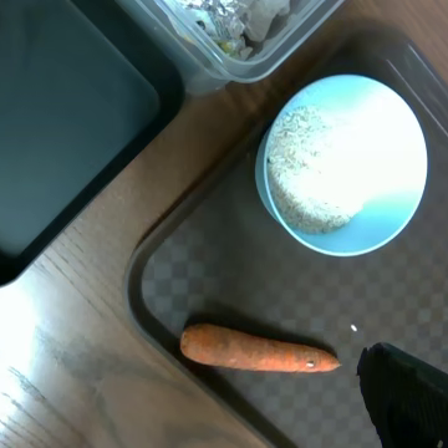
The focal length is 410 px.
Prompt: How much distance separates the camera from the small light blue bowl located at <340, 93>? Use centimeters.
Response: I'd say 28.1 centimeters.

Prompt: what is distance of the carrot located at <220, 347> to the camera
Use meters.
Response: 0.281 meters or so.

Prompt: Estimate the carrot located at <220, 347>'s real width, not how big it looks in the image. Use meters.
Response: My estimate is 0.023 meters.

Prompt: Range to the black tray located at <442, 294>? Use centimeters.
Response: 34.1 centimeters from the camera.

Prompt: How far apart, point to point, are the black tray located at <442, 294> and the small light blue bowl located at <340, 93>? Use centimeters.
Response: Around 19.8 centimeters.

